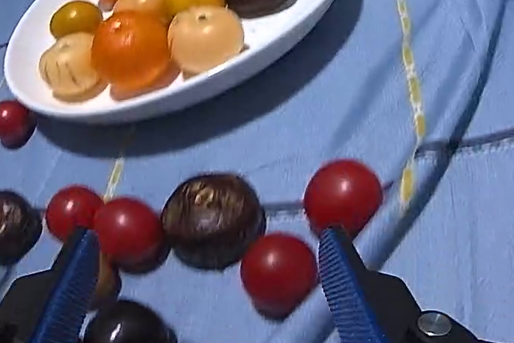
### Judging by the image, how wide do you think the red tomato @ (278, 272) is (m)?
0.028 m

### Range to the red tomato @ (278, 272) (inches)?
6.0 in

